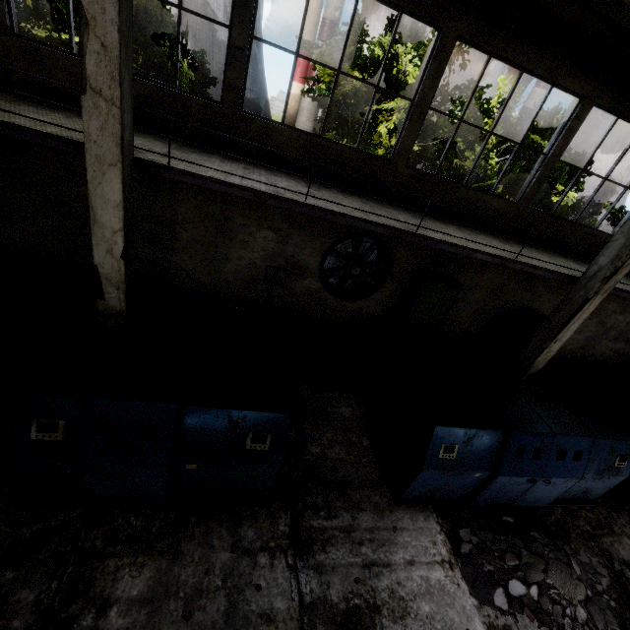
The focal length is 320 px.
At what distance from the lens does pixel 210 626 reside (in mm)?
3793

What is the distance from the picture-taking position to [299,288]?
9.48 metres

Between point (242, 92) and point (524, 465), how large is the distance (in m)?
9.25

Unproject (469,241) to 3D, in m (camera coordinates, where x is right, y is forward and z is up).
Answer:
(3.48, 7.12, 1.66)

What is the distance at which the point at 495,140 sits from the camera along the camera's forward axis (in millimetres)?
17078

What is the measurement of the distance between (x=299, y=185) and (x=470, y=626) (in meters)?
8.06

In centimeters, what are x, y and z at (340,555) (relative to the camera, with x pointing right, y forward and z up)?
(38, 482, -368)

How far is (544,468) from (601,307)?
361 inches

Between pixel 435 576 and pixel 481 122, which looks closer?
pixel 435 576

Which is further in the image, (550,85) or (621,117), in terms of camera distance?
(621,117)

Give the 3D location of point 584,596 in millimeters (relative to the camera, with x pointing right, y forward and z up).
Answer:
(4324, 5059, -4513)

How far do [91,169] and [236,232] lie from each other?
396cm

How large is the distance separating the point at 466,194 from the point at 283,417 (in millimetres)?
7711

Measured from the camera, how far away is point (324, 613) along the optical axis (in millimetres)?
4184

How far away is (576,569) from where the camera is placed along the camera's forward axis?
527 cm

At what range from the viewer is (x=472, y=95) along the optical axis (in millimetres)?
7324

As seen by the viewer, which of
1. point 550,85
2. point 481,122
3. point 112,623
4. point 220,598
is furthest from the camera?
point 481,122

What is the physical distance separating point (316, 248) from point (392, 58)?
11299mm

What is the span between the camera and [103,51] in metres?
3.81

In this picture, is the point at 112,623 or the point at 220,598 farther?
the point at 220,598

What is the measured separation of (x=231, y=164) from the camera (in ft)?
21.4

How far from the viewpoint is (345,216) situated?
587 centimetres

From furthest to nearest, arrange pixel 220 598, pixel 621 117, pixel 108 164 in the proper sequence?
pixel 621 117 → pixel 108 164 → pixel 220 598
